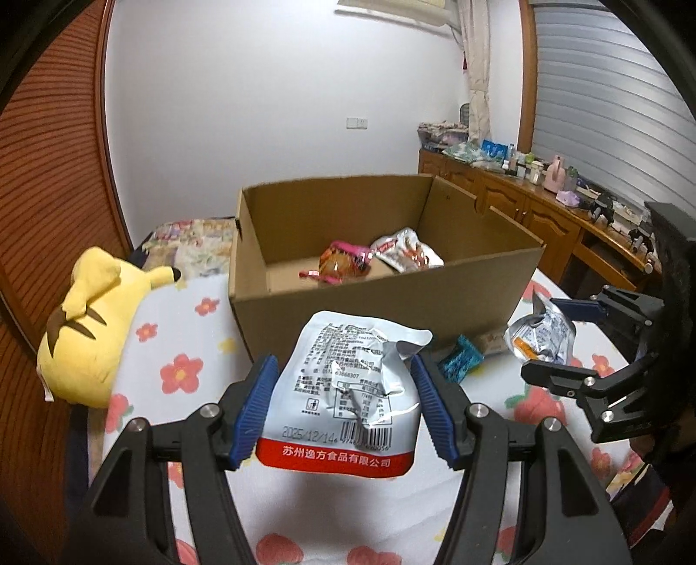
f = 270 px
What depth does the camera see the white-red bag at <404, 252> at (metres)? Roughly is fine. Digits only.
0.39
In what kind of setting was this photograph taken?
It was taken indoors, in a room with a white wall and wooden furniture.
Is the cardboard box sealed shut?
No, it is open.
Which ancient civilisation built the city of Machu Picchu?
The Inca
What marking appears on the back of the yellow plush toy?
Dark brown stripes
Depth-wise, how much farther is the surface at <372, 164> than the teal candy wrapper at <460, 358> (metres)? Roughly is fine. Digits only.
1.78
